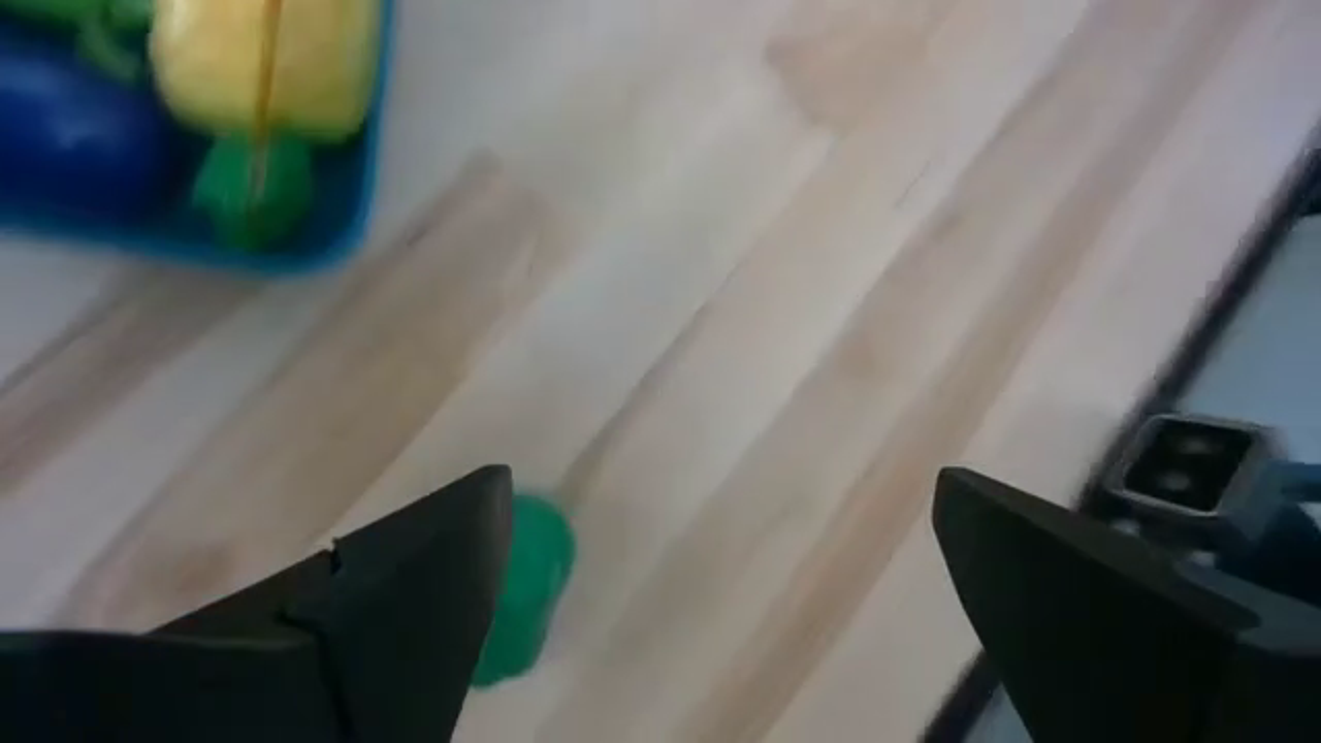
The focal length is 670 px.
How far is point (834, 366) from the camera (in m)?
0.309
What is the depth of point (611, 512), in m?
0.276
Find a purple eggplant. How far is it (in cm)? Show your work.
Position in the image: (89, 133)
Edge pixels: (90, 65), (90, 213)
Apparent span = 213 − 65 = 148 px
True span ≈ 3.8 cm
Depth = focal length × true span ÷ apparent span = 670 × 3.8 ÷ 148 = 17.2 cm
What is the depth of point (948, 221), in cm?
32.8
